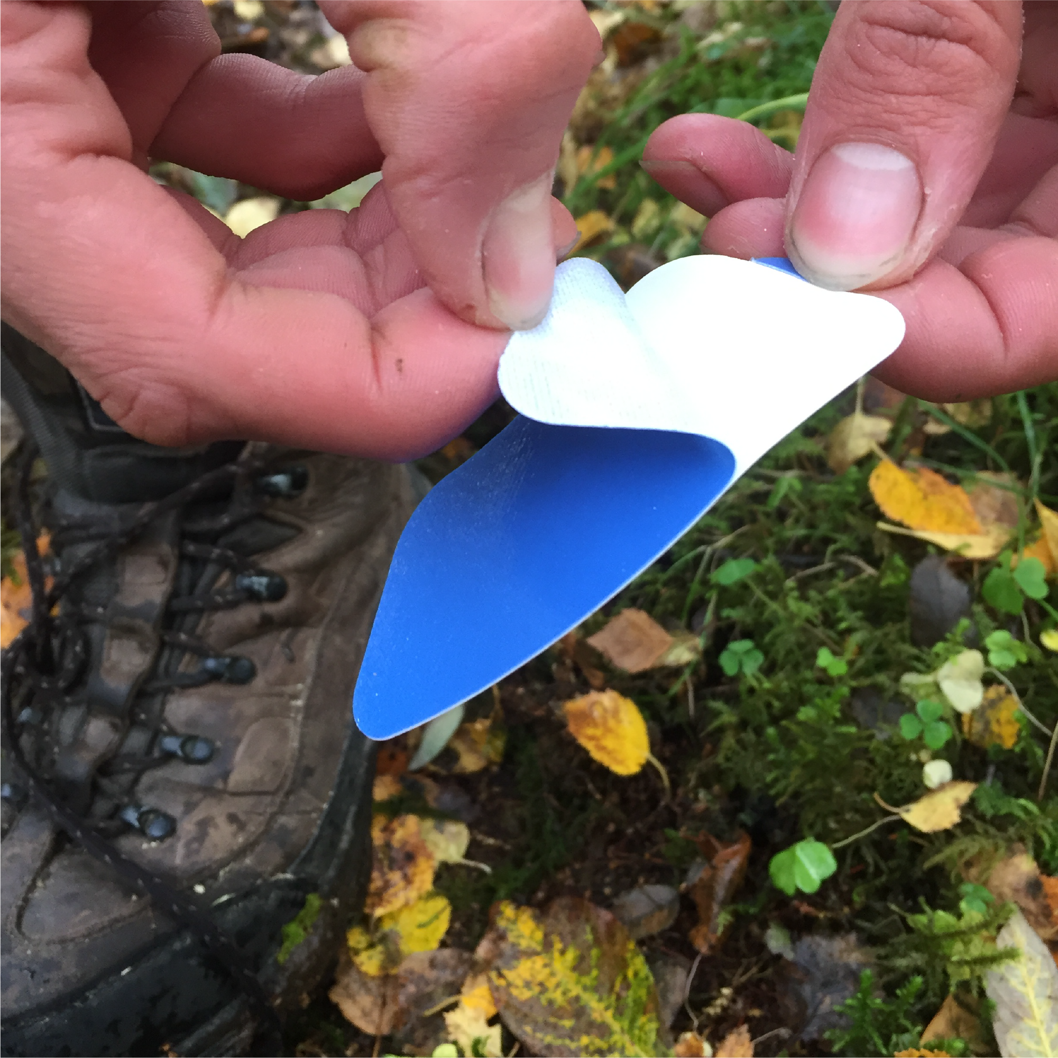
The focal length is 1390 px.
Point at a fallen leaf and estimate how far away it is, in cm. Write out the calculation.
Location: (398, 989)
Opposite edges: (338, 1006), (473, 965)
Size in pixels = √((473 - 338)² + (1006 - 965)²) = 141 px
Real size ≈ 3.7 cm
Depth = focal length · real size / size in pixels = 1390 · 3.7 / 141 = 36.5 cm
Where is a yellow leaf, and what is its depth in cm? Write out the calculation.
Location: (959, 540)
Opposite edges: (878, 527), (1004, 545)
Size in pixels = √((1004 - 878)² + (545 - 527)²) = 127 px
Real size ≈ 3.5 cm
Depth = focal length · real size / size in pixels = 1390 · 3.5 / 127 = 38.3 cm
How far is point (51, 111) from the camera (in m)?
0.255
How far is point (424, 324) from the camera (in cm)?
27.0
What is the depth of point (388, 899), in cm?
37.4
